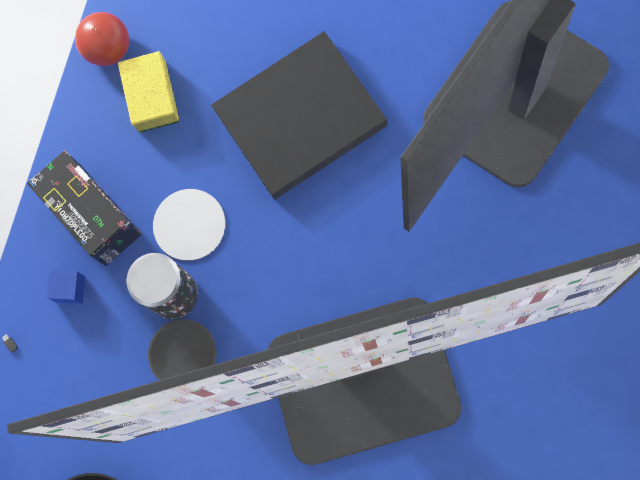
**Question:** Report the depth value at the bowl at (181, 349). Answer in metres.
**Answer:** about 1.44 m

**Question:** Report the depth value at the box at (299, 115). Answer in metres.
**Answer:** about 1.47 m

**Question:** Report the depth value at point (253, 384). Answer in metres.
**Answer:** about 1.08 m

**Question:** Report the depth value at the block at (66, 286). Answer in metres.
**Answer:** about 1.44 m

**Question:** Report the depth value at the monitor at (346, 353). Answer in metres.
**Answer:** about 1.04 m

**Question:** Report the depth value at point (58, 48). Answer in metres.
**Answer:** about 2.37 m

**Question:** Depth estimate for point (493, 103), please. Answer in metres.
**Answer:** about 1.31 m

